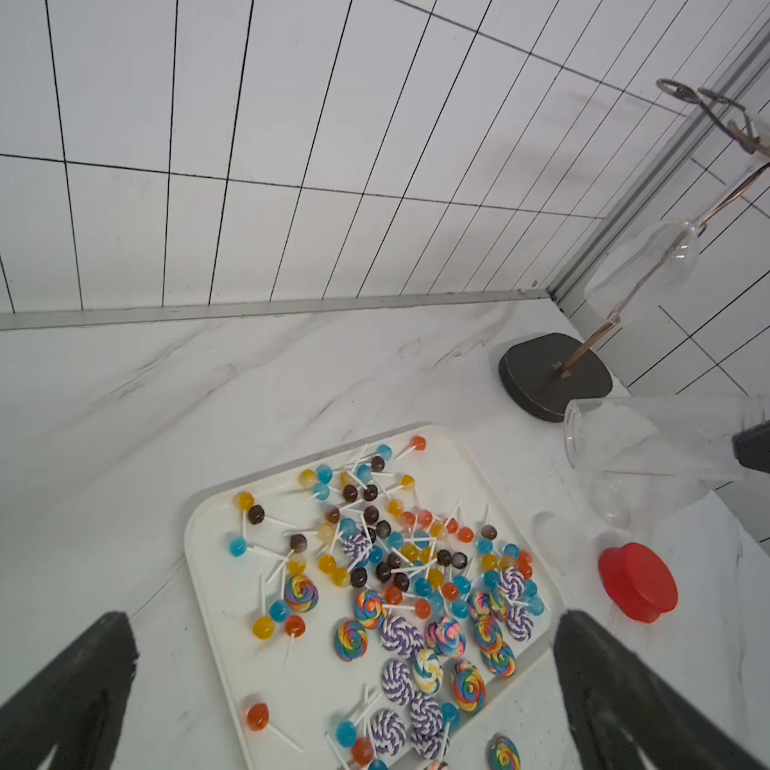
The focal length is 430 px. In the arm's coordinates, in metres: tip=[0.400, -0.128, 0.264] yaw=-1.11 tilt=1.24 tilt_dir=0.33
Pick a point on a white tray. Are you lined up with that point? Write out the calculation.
White tray: at (308, 693)
Going straight down, the gripper lands at: (201, 747)
Error right in the image ≈ 0.066 m
Error up in the image ≈ 0.029 m
Image right, in the arm's axes = (cos(yaw), sin(yaw)) = (cos(-1.11), sin(-1.11)) = (0.445, -0.896)
Image up, in the arm's axes = (-sin(yaw), cos(yaw)) = (0.896, 0.445)
Move = error right × image right + error up × image up = 0.066 × (0.445, -0.896) + 0.029 × (0.896, 0.445) = (0.055, -0.046) m
New position = tip + move = (0.400, -0.128) + (0.055, -0.046) = (0.455, -0.174) m
Length of the move = √(0.055² + (-0.046)²) = 0.072 m
Lined up (within 0.02 m)? 0.072 ≥ 0.02, so no
